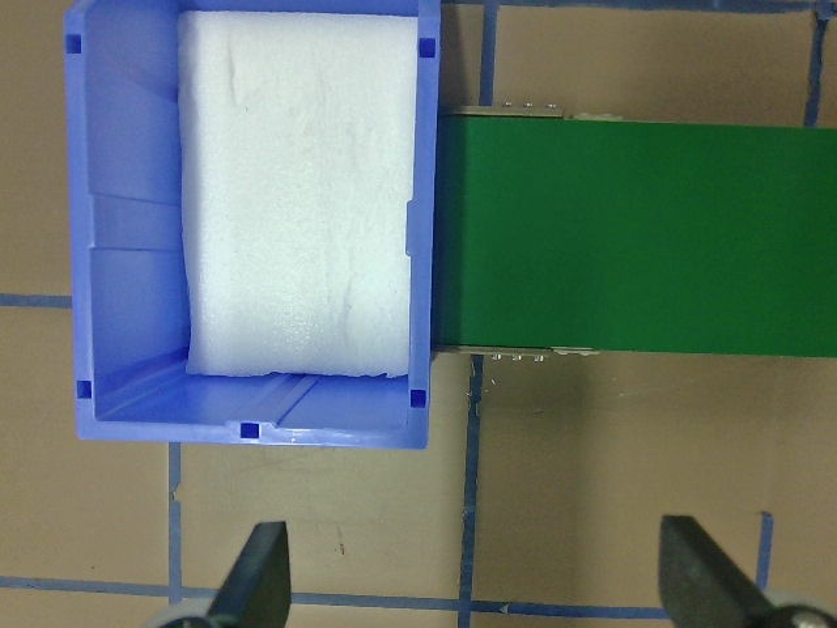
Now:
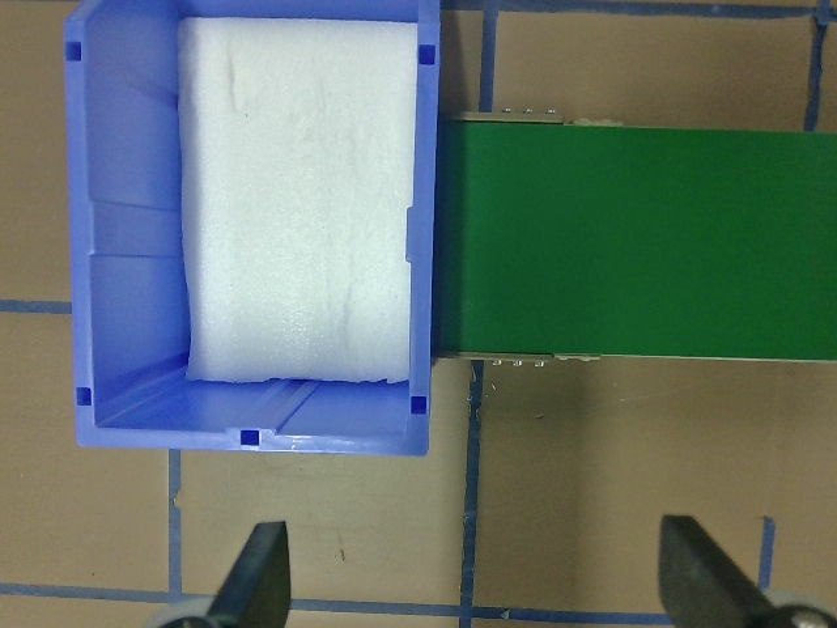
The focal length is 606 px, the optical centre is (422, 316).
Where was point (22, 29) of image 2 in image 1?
[22, 22]
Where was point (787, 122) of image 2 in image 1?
[788, 117]
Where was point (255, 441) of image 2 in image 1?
[255, 434]
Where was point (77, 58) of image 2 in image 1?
[77, 51]
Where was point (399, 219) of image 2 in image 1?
[399, 213]
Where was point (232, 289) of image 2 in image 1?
[232, 283]
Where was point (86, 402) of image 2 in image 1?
[87, 395]
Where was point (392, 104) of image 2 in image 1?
[393, 98]
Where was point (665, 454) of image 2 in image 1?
[664, 449]
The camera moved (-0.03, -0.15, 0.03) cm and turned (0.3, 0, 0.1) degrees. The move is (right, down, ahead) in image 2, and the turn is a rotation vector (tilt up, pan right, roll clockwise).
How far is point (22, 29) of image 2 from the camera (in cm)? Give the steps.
Match in image 1: (22, 22)
Lens distortion: small
Corrected for the turn = (22, 22) rotated by (-0.3, 0, -0.1) degrees = (22, 27)
Shift in y = 27 - 29 = -2 px, too small to triangulate
Depth by eye ~ 46.2 cm
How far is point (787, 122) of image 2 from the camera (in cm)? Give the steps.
Match in image 1: (788, 117)
Lens distortion: small
Corrected for the turn = (788, 117) rotated by (-0.3, 0, -0.1) degrees = (787, 120)
Shift in y = 120 - 122 = -2 px, too small to triangulate
Depth by eye ~ 45.5 cm
